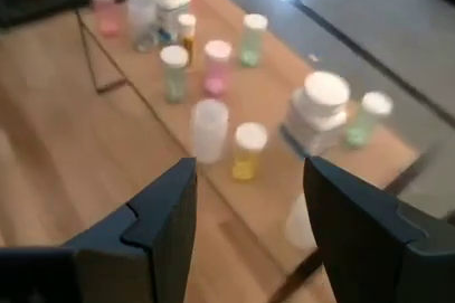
**Question:** Ignoring left-right and up-down, how far ahead of the fingers along the tool axis is the pink-capped bottle located at (x=217, y=64) (inches)?
**Answer:** 10.5 inches.

**Question:** depth of the white jar located at (x=322, y=103)
[inches]
**Answer:** 11.8 inches.

**Question:** From the wrist camera, does the pink-capped bottle located at (x=217, y=64) show up left or right of the gripper?
**Answer:** Left.

**Question:** Looking at the image, is the white jar located at (x=322, y=103) situated on the gripper's left or right?
**Answer:** Right.

